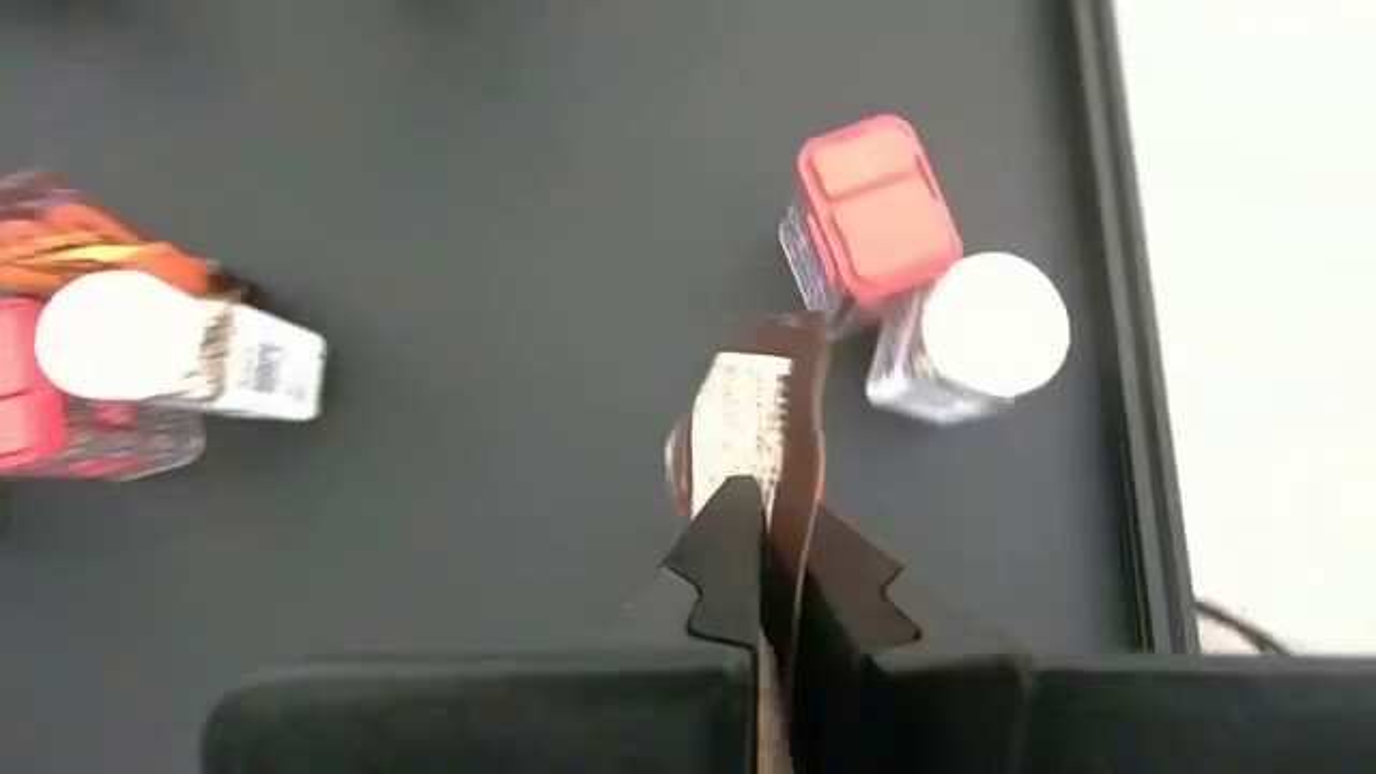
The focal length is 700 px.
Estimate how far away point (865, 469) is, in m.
0.333
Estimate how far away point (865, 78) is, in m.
0.361
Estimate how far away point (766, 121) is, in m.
0.360
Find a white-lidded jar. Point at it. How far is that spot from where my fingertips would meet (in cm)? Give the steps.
Where the fingertips would meet: at (756, 508), depth ≈ 10.9 cm
White-lidded jar: at (972, 347), depth ≈ 23.6 cm
Ahead = object depth - fingertip depth = 23.6 - 10.9 = 12.7 cm
Right of the fingertips ≈ 8.6 cm
Down from the fingertips ≈ -3.3 cm
Total distance = √(ahead² + right² + down²) = √(12.7² + 8.6² + (-3.3)²) = 15.7 cm
